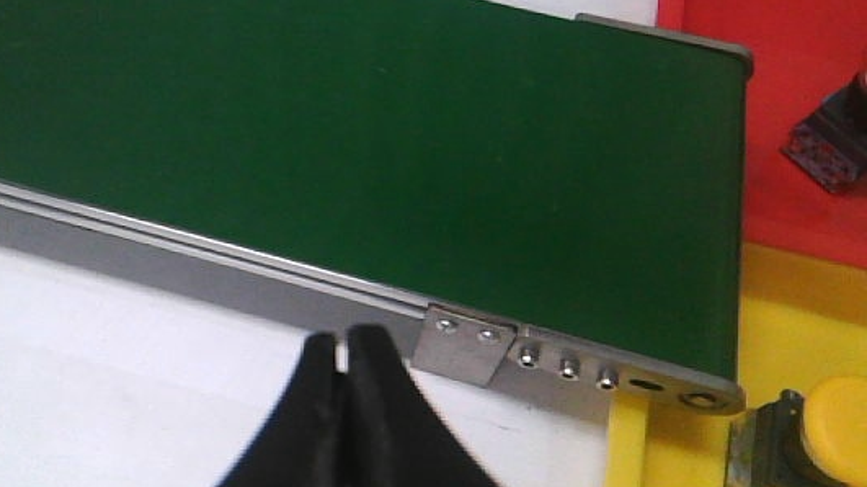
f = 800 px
Prompt: Along the hand's own axes, what displacement gets it to the yellow button at x=836, y=406?
Response: 0.162 meters right; 0.097 meters down; 0.130 meters forward

